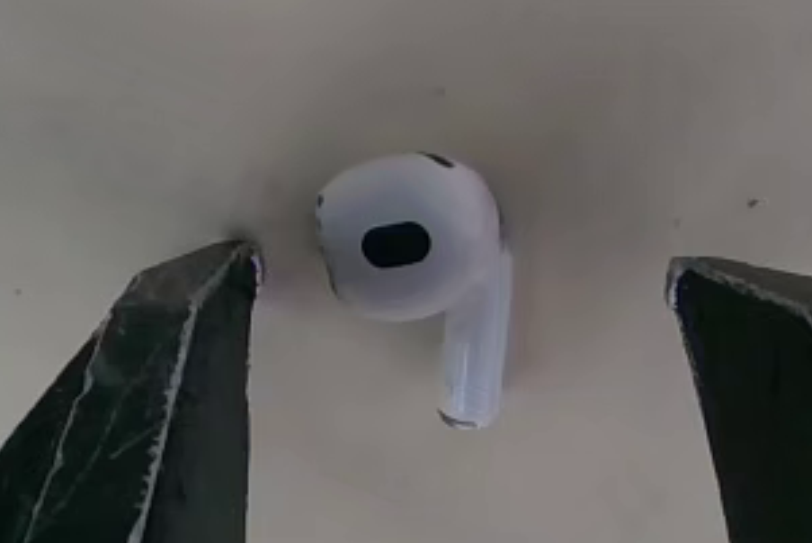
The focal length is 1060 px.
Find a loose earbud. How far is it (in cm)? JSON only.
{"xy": [408, 244], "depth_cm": 9.8}
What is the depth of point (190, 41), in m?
0.095
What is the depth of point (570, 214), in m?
0.102
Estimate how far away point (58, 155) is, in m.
0.099
